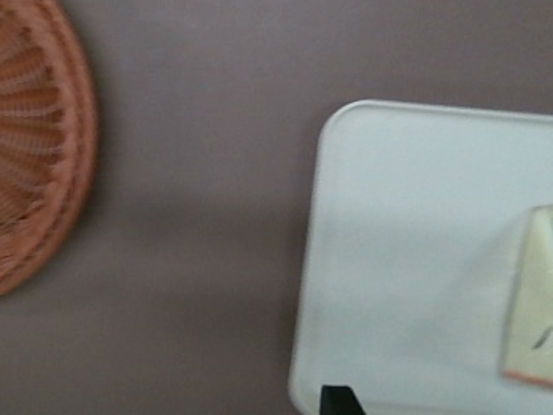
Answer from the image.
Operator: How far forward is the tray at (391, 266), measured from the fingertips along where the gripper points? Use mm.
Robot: Estimated 320 millimetres.
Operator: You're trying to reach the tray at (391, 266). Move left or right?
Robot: Hmm, right.
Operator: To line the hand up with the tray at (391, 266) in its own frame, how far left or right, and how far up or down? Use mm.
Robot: Shift 176 millimetres to the right and 59 millimetres down.
